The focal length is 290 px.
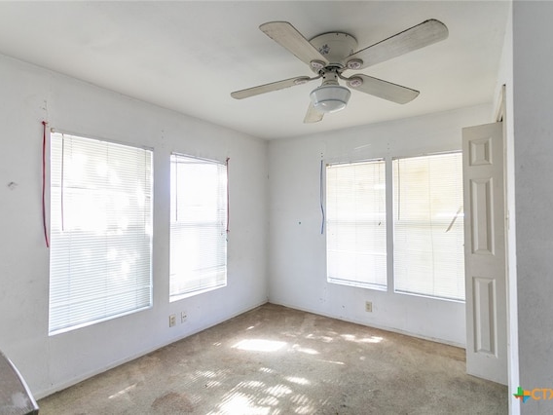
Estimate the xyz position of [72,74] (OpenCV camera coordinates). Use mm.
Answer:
(-1569, -1025, 2288)

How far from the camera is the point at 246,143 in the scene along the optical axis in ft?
13.1

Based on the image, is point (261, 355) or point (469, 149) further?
point (261, 355)

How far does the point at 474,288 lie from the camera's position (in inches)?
90.9

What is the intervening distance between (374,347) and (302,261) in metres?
1.44

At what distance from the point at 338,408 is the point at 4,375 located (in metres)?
1.95

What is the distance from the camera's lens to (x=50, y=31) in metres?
1.73

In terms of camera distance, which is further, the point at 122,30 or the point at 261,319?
the point at 261,319

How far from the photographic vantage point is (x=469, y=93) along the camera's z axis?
251 centimetres

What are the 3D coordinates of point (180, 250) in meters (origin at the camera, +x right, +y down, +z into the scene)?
(-1.03, 0.47, 3.16)

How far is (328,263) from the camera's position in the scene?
380 cm

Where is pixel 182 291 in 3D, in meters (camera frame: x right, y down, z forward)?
(-1.01, 0.91, 3.18)

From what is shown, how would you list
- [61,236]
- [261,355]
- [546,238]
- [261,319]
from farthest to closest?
[261,319]
[261,355]
[61,236]
[546,238]

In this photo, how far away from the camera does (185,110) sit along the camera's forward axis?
3.06 m

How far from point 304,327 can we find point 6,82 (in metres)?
3.41

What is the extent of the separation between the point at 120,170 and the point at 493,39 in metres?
2.94

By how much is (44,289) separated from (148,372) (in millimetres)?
1051

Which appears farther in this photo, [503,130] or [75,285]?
[75,285]

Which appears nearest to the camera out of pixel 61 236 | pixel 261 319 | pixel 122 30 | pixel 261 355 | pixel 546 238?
pixel 546 238

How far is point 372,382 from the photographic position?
2.30 metres

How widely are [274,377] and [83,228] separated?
197 centimetres

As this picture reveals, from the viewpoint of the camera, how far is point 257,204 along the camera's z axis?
4174mm

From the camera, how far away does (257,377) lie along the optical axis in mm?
2389
